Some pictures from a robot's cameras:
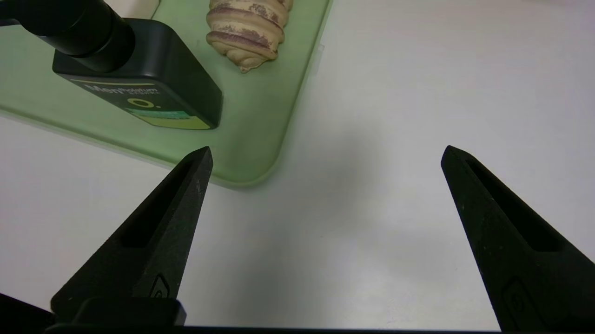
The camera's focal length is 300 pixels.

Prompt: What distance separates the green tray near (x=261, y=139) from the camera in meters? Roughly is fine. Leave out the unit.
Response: 0.25

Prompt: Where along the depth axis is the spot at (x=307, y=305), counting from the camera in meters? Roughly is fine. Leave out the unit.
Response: 0.23

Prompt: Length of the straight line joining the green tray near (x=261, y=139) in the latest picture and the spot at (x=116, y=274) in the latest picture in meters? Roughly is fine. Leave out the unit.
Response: 0.19

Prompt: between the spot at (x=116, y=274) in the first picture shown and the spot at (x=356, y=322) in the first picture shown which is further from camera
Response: spot at (x=356, y=322) in the first picture shown

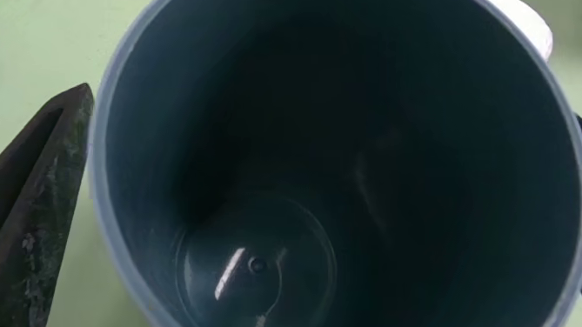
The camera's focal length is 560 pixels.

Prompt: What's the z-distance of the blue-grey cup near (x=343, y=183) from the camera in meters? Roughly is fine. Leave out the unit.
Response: 0.15

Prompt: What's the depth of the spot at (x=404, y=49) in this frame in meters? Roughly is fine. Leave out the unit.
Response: 0.11

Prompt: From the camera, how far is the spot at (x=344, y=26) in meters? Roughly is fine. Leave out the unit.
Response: 0.11

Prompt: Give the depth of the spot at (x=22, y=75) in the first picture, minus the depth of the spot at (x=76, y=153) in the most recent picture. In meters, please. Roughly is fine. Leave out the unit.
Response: 0.17

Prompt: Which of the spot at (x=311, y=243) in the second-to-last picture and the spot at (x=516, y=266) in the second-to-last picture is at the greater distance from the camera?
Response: spot at (x=311, y=243) in the second-to-last picture

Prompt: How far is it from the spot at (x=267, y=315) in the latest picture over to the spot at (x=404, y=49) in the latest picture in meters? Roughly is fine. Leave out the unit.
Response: 0.09

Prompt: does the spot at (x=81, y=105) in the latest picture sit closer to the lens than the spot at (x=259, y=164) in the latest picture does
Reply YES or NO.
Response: YES

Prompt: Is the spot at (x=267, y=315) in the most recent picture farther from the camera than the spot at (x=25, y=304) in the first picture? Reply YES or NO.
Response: NO

